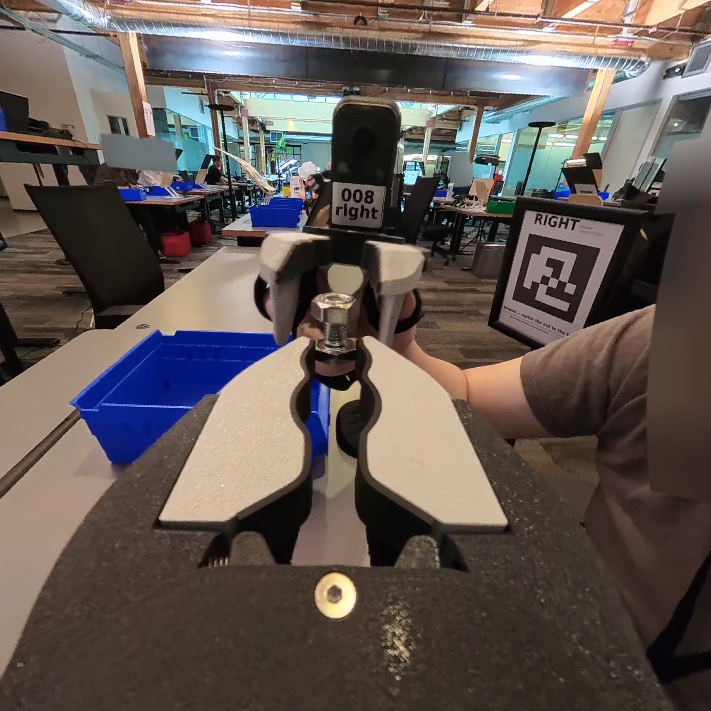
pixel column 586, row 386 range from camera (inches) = 13.9
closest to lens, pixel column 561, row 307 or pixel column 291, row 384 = pixel column 291, row 384
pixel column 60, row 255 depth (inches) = 156.7
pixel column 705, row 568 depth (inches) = 10.3
